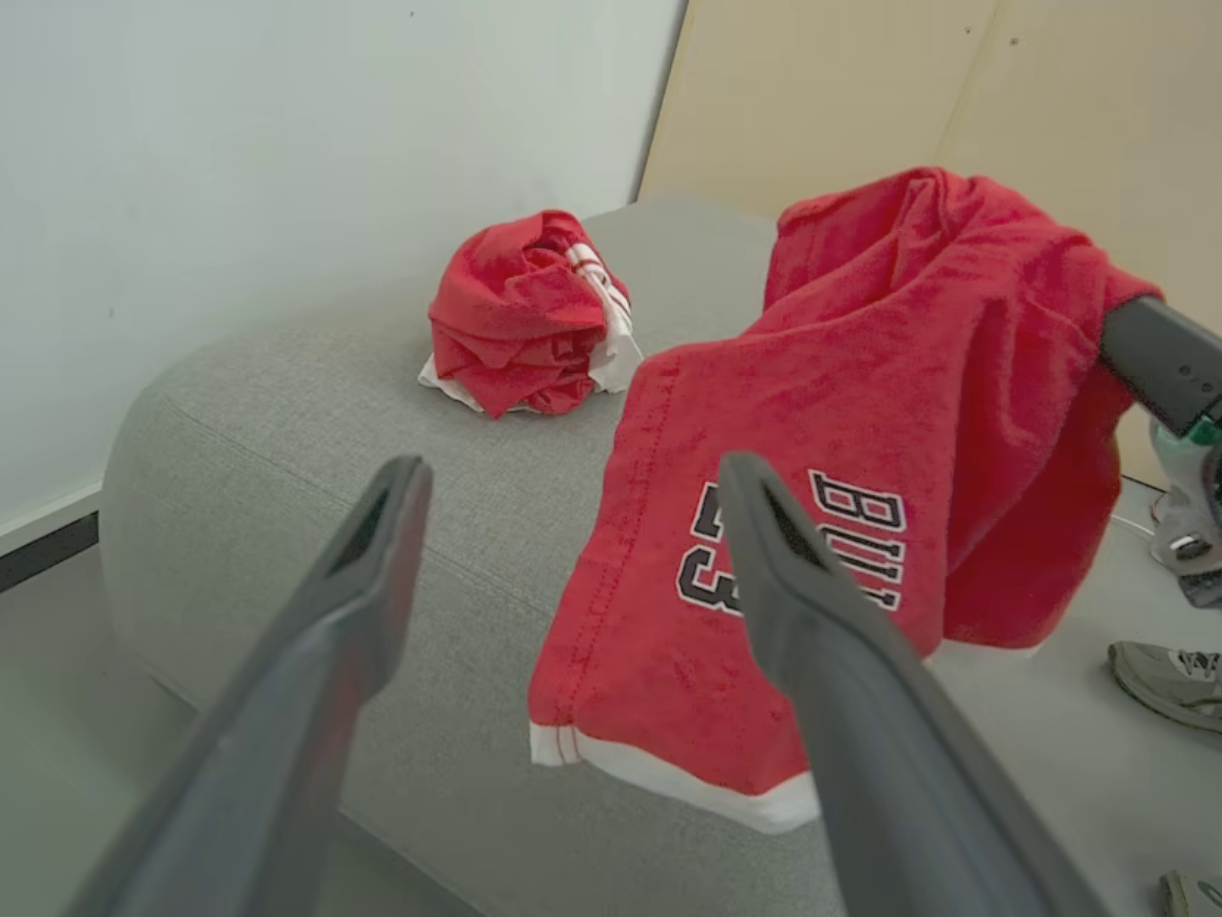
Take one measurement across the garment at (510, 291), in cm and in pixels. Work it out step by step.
Actual size: about 12.0 cm
Endpoints: (493, 227), (544, 411)
Size in pixels = sqrt((544 - 493)^2 + (411 - 227)^2) = 191 px
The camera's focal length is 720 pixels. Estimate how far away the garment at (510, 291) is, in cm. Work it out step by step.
Depth = focal length * actual size / size in pixels = 720 * 12.0 / 191 = 45.2 cm
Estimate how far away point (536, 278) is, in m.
0.408
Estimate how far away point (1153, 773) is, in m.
0.789
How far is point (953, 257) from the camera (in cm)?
20.0
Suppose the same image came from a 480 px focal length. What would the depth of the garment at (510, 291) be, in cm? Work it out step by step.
Depth = focal length * actual size / size in pixels = 480 * 12.0 / 191 = 30.2 cm
